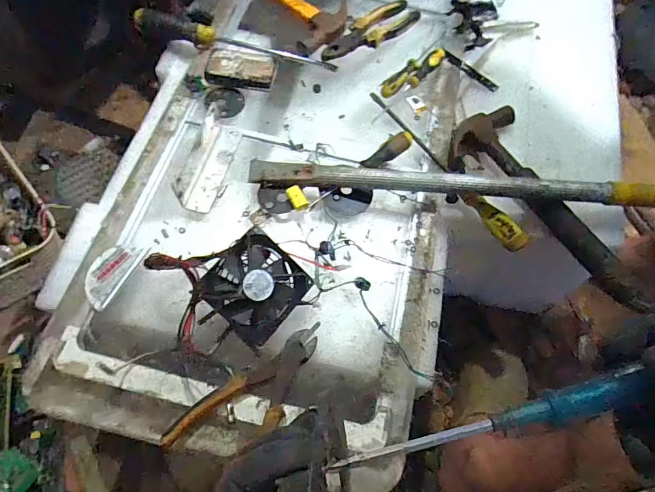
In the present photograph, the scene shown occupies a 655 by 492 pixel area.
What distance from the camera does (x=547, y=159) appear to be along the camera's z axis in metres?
0.558

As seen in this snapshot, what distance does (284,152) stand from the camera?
1.788 ft

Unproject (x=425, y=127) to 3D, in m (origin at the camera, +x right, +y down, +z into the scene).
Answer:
(0.142, -0.171, 0.584)

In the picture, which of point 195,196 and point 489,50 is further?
point 489,50

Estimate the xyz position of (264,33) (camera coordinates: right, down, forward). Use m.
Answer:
(-0.103, -0.348, 0.663)

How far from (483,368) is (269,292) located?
448 mm

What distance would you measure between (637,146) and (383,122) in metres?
0.837

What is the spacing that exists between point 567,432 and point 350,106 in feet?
1.627

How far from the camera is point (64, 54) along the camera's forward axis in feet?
3.177

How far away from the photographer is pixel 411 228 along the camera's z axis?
0.514m

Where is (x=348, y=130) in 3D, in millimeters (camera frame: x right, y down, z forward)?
(30, -166, 580)

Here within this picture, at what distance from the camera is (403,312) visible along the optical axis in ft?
1.530

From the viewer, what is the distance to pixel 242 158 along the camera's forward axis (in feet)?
1.778

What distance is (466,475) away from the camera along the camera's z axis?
1.877 feet

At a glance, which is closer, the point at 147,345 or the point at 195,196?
the point at 147,345

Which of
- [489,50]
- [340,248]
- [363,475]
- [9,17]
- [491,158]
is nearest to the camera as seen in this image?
[363,475]

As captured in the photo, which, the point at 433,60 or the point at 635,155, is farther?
the point at 635,155

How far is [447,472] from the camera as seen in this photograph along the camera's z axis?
601mm

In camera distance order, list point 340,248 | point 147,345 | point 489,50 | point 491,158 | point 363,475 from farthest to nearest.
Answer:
1. point 489,50
2. point 491,158
3. point 340,248
4. point 147,345
5. point 363,475

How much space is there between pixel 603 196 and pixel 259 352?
43.1cm

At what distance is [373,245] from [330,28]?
358mm

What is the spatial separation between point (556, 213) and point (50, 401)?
60.0 centimetres

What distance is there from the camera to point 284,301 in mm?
457
